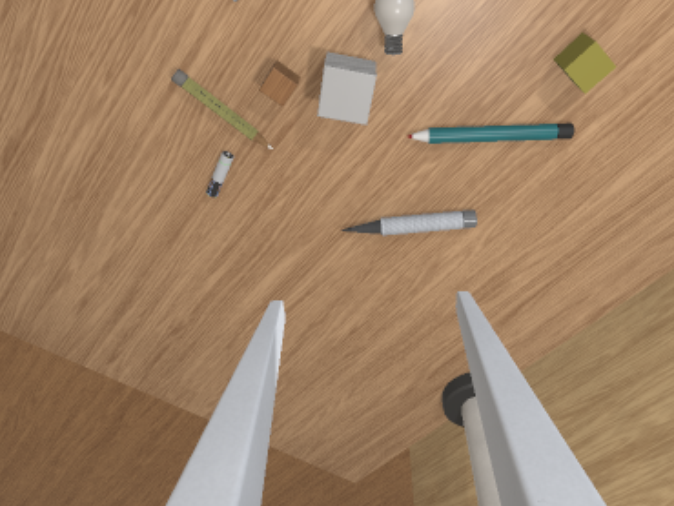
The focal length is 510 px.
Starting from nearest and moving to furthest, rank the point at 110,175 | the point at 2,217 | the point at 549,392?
the point at 110,175
the point at 2,217
the point at 549,392

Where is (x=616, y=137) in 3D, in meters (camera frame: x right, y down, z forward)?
(0.240, -0.099, 0.418)

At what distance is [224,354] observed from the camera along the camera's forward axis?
0.596 m

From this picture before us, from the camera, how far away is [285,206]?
18.67 inches

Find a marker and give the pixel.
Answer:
(494, 133)

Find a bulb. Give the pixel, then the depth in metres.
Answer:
[394,15], 0.346 metres

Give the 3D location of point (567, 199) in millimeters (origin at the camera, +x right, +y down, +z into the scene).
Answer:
(214, -50, 456)

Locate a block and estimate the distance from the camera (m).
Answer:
(347, 88), 0.368 m

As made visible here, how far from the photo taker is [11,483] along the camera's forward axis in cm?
229.9

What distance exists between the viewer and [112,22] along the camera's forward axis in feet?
1.268

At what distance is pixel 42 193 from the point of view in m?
0.478

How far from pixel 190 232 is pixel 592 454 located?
539 mm

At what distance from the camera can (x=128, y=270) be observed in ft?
1.730

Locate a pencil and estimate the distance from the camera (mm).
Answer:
(217, 108), 411 mm

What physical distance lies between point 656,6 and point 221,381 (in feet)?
1.874

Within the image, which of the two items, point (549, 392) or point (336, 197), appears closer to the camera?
point (336, 197)

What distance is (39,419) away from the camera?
2.018 metres

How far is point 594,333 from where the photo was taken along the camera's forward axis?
0.693 m

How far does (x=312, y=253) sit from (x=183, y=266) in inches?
5.21

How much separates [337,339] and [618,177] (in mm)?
331
